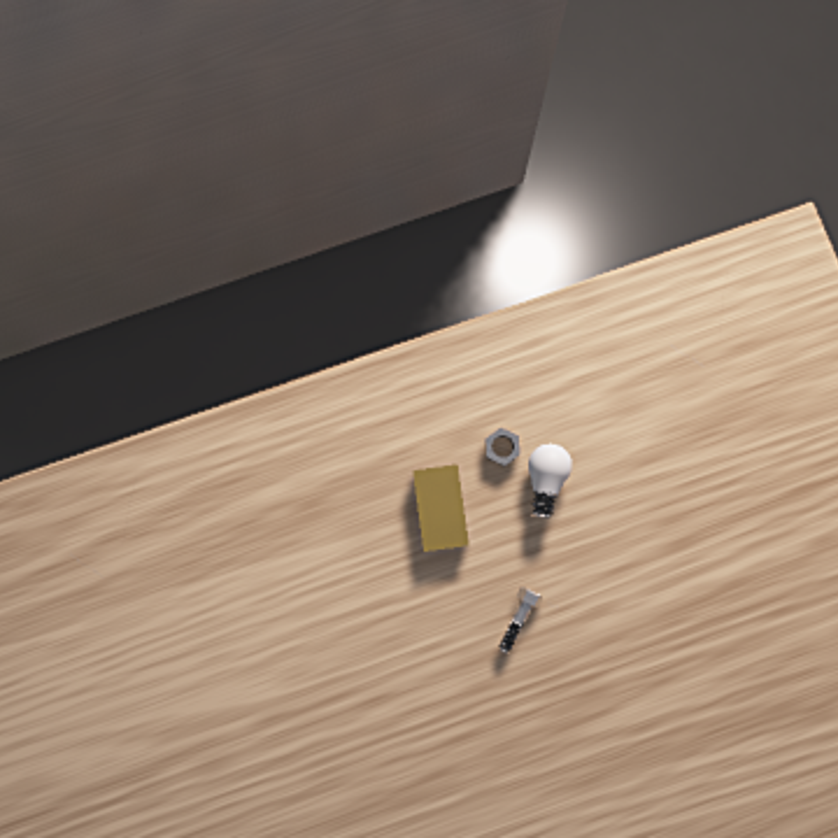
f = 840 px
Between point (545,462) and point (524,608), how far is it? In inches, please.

3.3 inches

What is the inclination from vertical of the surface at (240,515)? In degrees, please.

90°

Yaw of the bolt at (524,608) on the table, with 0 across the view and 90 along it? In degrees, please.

62°

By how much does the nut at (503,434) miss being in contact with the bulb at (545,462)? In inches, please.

0.2 inches

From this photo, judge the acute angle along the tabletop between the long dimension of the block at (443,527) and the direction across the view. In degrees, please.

82°

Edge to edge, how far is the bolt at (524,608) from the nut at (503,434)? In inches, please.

2.7 inches

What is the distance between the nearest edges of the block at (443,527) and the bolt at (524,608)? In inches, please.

1.5 inches

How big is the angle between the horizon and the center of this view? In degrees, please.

82°

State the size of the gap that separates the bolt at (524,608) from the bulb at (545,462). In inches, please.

1.6 inches

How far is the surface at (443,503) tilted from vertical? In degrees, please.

90°

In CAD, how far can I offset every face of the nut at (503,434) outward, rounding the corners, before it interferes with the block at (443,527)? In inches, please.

0.7 inches

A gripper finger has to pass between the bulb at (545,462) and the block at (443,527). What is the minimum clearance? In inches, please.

1.4 inches

